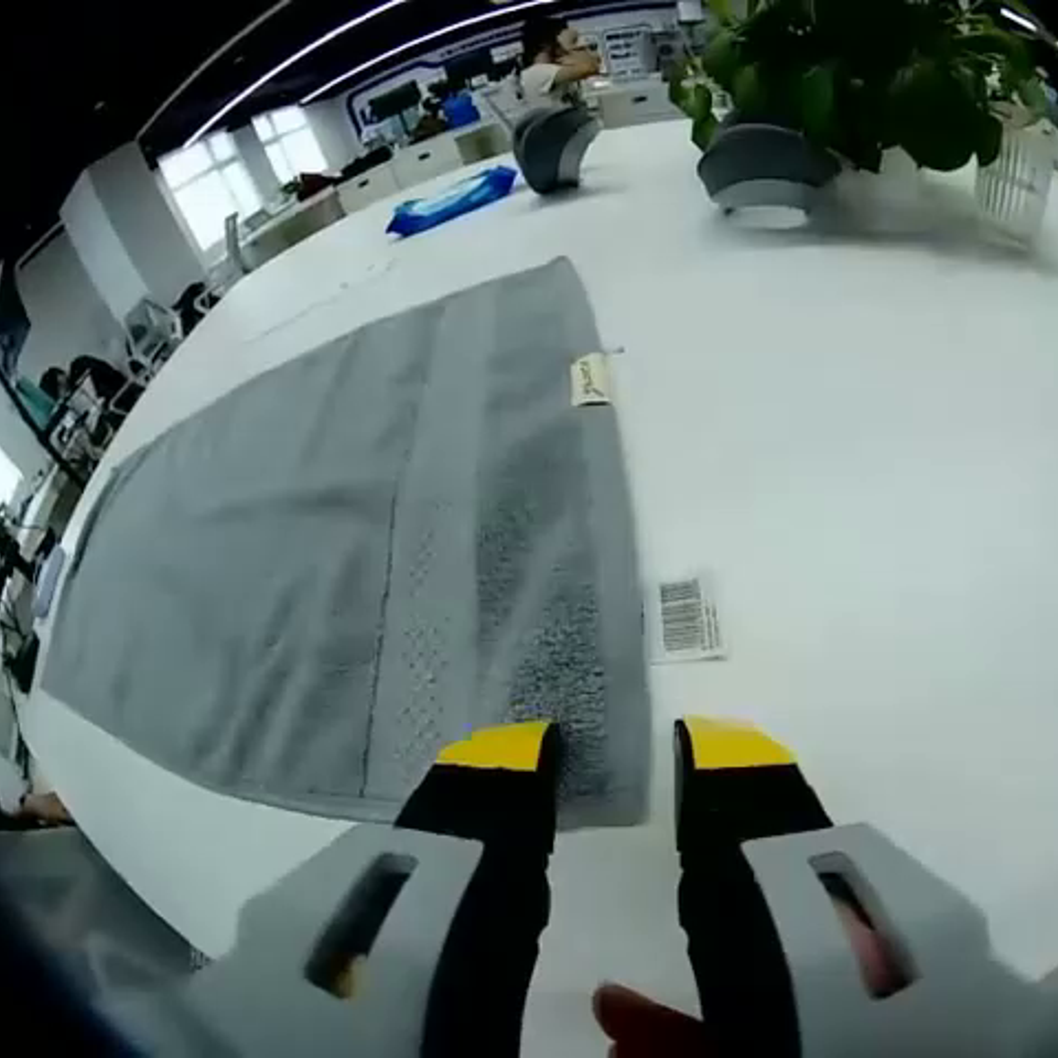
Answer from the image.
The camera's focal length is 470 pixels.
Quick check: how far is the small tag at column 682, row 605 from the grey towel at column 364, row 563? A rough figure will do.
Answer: 13 cm
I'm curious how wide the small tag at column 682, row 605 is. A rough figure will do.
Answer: 2 cm
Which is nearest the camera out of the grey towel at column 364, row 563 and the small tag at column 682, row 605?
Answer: The small tag
